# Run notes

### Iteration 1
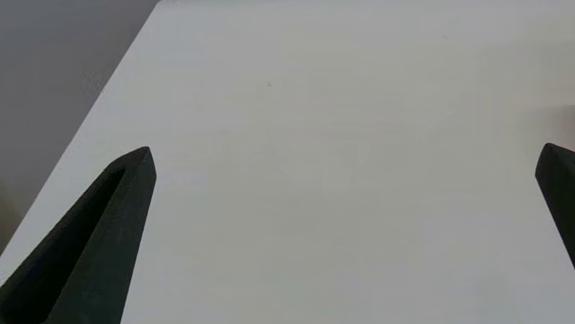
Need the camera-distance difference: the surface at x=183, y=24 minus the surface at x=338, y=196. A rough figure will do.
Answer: 251 millimeters

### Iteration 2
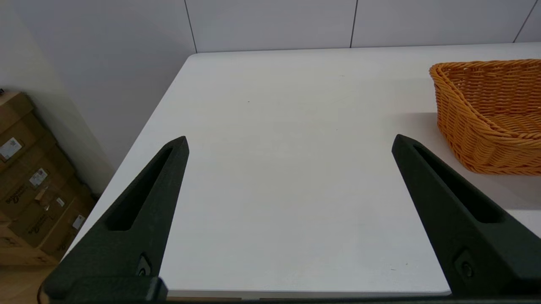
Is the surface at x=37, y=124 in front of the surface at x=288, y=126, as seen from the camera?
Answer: no
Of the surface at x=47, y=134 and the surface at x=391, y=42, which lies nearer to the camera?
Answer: the surface at x=391, y=42
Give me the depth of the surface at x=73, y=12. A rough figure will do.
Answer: 632 millimeters
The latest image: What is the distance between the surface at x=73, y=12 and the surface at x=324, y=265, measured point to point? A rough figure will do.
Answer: 773 millimeters
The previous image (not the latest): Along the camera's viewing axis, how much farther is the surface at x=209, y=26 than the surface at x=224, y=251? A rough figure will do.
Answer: 276 millimeters
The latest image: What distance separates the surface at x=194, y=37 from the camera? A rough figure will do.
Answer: 674 millimeters
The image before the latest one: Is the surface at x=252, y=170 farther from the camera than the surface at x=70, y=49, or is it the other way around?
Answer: the surface at x=70, y=49
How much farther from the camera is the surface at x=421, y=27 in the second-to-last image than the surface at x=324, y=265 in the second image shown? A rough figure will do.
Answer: 323 millimeters
